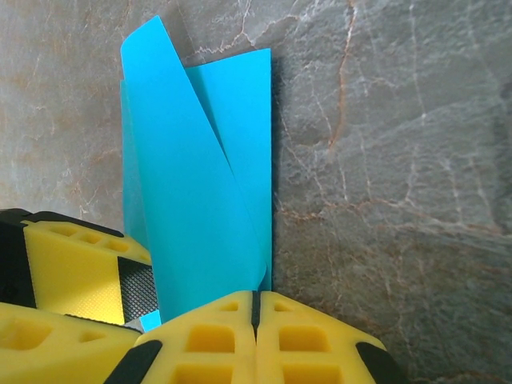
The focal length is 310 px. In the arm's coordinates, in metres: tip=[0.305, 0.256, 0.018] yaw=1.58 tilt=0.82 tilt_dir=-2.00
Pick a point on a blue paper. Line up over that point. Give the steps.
Blue paper: at (209, 256)
Going straight down, the gripper lands at: (265, 304)
Error right in the image ≈ -0.020 m
Error up in the image ≈ 0.012 m
Image right, in the arm's axes = (cos(yaw), sin(yaw)) = (cos(1.58), sin(1.58)) = (-0.009, 1.000)
Image up, in the arm's axes = (-sin(yaw), cos(yaw)) = (-1.000, -0.009)
Move = error right × image right + error up × image up = -0.020 × (-0.009, 1.000) + 0.012 × (-1.000, -0.009) = (-0.012, -0.020) m
Target = tip + move = (0.305, 0.256) + (-0.012, -0.020) = (0.293, 0.236) m
Length of the move = √((-0.012)² + (-0.020)²) = 0.023 m
Lined up already (within 0.02 m)? 0.023 ≥ 0.02, so no
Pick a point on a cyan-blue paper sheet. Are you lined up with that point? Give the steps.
Cyan-blue paper sheet: at (198, 174)
Going straight down, the gripper lands at: (265, 304)
Error right in the image ≈ -0.024 m
Error up in the image ≈ 0.038 m
Image right, in the arm's axes = (cos(yaw), sin(yaw)) = (cos(1.58), sin(1.58)) = (-0.009, 1.000)
Image up, in the arm's axes = (-sin(yaw), cos(yaw)) = (-1.000, -0.009)
Move = error right × image right + error up × image up = -0.024 × (-0.009, 1.000) + 0.038 × (-1.000, -0.009) = (-0.038, -0.024) m
Target = tip + move = (0.305, 0.256) + (-0.038, -0.024) = (0.267, 0.232) m
Length of the move = √((-0.038)² + (-0.024)²) = 0.045 m
Lined up (within 0.02 m)? 0.045 ≥ 0.02, so no
